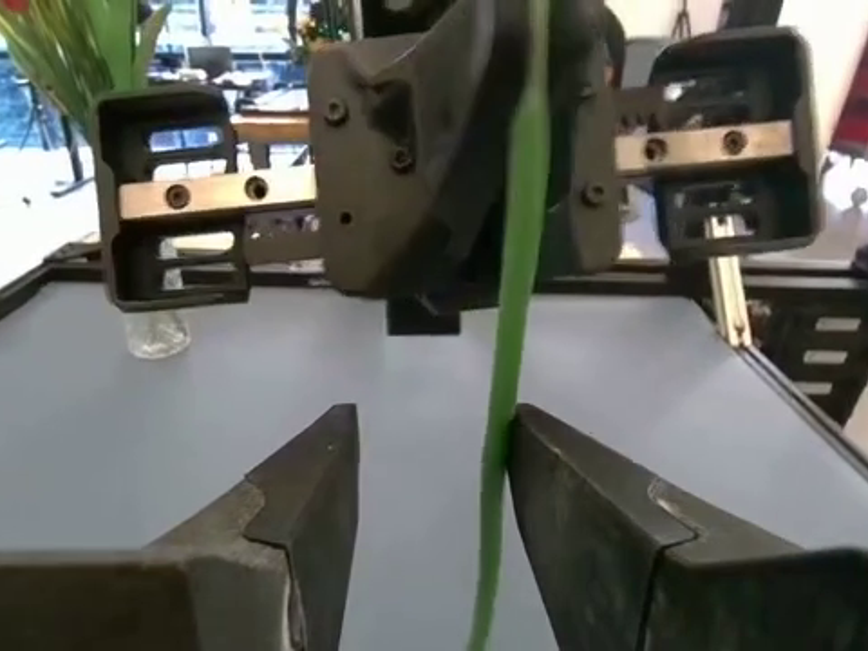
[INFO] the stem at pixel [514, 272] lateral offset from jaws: 1.2 cm to the right
